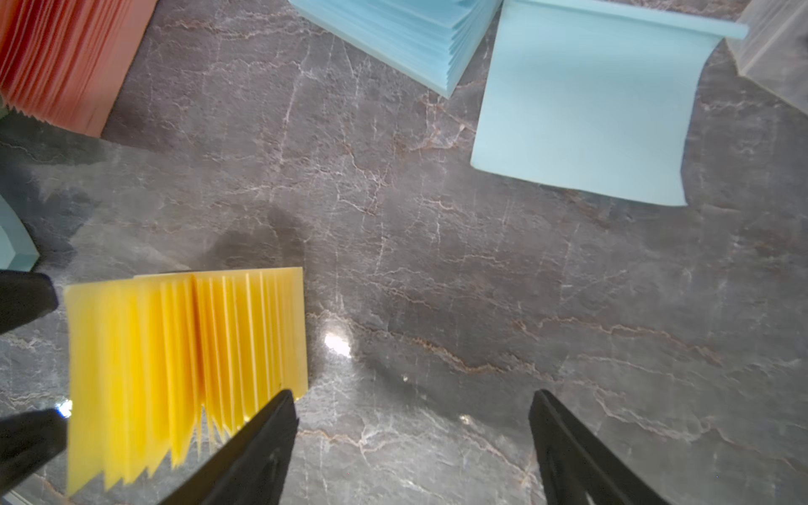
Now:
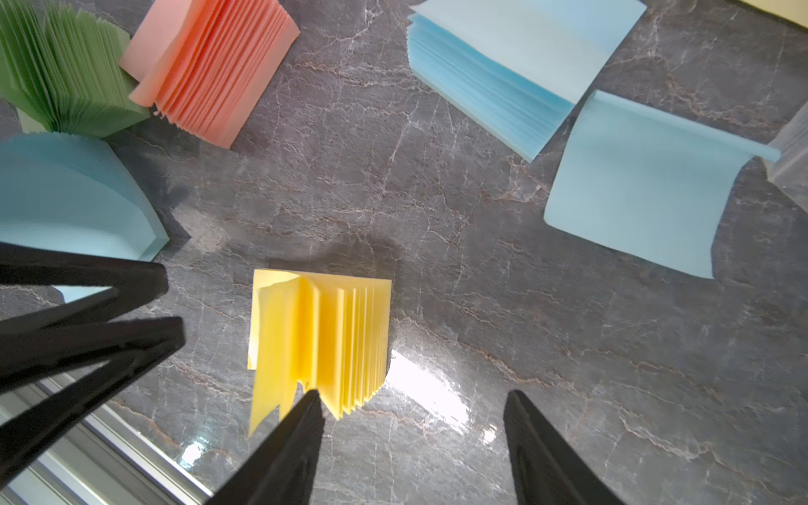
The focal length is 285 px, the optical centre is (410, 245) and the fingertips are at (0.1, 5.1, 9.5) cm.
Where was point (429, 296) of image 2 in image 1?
[349, 279]
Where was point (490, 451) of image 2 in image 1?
[443, 463]
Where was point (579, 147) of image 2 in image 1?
[503, 69]
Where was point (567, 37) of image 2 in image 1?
out of view
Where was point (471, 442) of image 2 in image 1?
[420, 455]
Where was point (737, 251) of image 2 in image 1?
[714, 170]
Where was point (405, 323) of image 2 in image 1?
[324, 317]
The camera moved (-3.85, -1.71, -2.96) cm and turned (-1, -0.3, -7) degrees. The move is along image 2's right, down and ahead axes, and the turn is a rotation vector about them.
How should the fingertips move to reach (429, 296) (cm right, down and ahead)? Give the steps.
Match in image 1: (349, 279)
Lens distortion: small
With the camera's turn undone = (349, 279) rotated by (1, 0.3, 7) degrees = (347, 266)
Disparity in x = 347 - 429 = -82 px
Pixels from centre = 347 - 410 = -63 px
Depth = (focal length * move right - pixels from centre * move ahead) / disparity = (285 * (-3.85) - (-63) * (-2.96)) / (-82) = (-1097.25 - 186.48) / (-82) = -1283.73 / (-82) = 15.7 cm
Right of the camera ≈ 1.0 cm
Down from the camera ≈ 2.6 cm
From the fingertips = (right, down, depth) - fingertips = (1.0, 2.6, 15.7) - (0.1, 5.1, 9.5) = (0.9, -2.5, 6.2) cm
Is that point where the fingertips would close? no
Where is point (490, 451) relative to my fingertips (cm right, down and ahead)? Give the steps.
Match in image 1: (443, 463)
Lens distortion: small
With the camera's turn undone = (443, 463) rotated by (1, 0.3, 7) degrees = (418, 458)
Disparity in x = 418 - 490 = -72 px
Pixels from centre = 418 - 410 = 8 px
Depth = (focal length * move right - pixels from centre * move ahead) / disparity = (285 * (-3.85) - 8 * (-2.96)) / (-72) = (-1097.25 - (-23.68)) / (-72) = -1073.57 / (-72) = 14.9 cm
Right of the camera ≈ 4.2 cm
Down from the camera ≈ 10.0 cm
From the fingertips = (right, down, depth) - fingertips = (4.2, 10.0, 14.9) - (0.1, 5.1, 9.5) = (4.1, 4.9, 5.4) cm
Is that point where the fingertips would close? no
